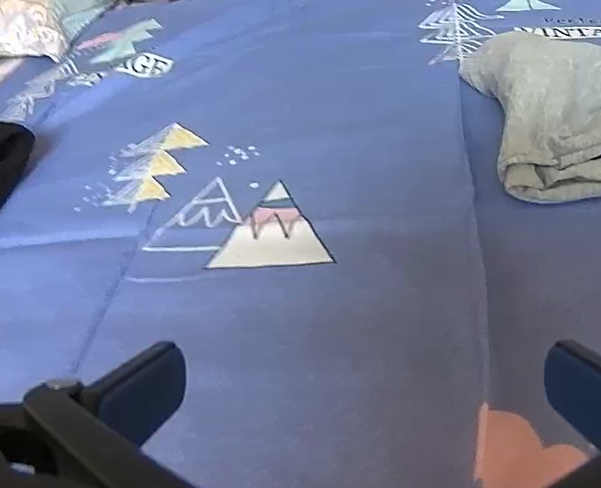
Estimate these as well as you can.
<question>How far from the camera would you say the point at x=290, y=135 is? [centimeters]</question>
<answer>Roughly 51.8 centimeters.</answer>
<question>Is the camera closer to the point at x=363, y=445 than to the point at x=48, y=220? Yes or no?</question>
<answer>Yes.</answer>
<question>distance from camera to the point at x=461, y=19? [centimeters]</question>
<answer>Roughly 66.1 centimeters.</answer>
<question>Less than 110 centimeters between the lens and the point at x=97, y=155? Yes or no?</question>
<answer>Yes.</answer>
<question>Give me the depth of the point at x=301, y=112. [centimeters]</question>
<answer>Roughly 54.7 centimeters.</answer>
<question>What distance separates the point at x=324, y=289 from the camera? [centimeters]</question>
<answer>Roughly 36.3 centimeters.</answer>
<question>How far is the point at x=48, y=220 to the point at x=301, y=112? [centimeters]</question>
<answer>Roughly 26.1 centimeters.</answer>
